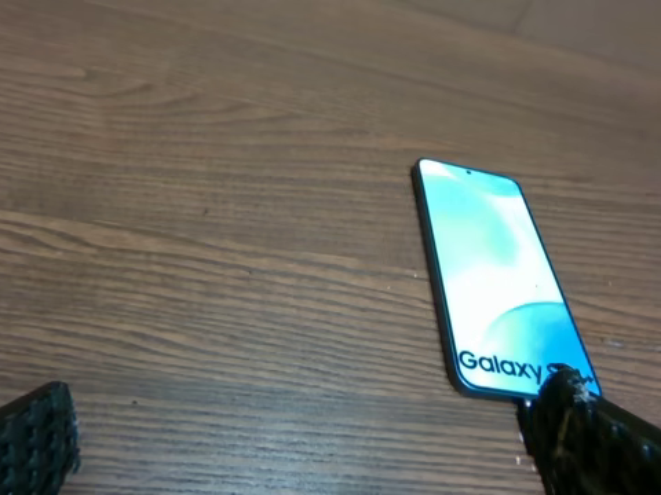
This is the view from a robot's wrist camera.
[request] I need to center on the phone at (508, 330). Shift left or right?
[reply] Right
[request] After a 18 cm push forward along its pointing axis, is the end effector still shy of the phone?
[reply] Nope
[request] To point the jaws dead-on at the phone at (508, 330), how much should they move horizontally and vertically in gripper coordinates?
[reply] Right 10.6 cm, down 6.0 cm
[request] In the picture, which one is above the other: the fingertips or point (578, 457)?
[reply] The fingertips
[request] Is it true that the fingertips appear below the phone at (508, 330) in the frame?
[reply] Yep
